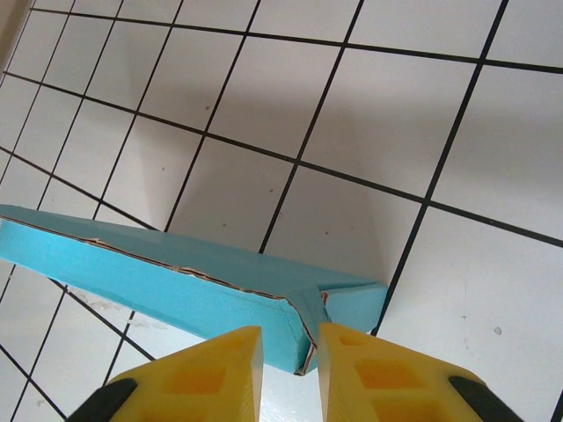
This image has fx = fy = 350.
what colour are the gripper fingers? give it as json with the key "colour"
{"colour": "yellow"}
Estimate how far the point at x=109, y=80 lies from the paper box at x=176, y=272 in the physical scene. Use cm.
The estimated distance from the point at x=109, y=80 to the paper box at x=176, y=272 is 36.4 cm.
What distance separates the paper box at x=176, y=272 from the camera? Use cm.
From where the picture was taken, the paper box at x=176, y=272 is about 11.7 cm away.
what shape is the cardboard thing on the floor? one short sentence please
it's long and narrow with straight sides.
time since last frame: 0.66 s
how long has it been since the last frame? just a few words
0.66 s
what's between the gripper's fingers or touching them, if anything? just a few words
the end of a cardboard object
